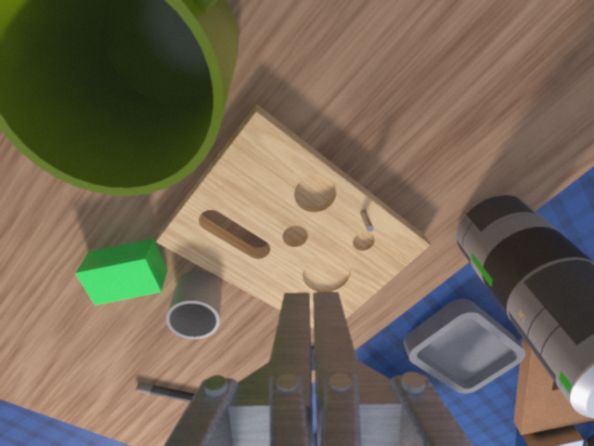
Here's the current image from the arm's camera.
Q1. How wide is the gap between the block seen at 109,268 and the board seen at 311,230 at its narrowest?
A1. 0.008 meters.

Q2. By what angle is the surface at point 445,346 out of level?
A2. 0 degrees.

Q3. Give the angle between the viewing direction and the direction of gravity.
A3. 32 degrees.

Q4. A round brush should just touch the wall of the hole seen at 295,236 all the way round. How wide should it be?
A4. 0.017 meters.

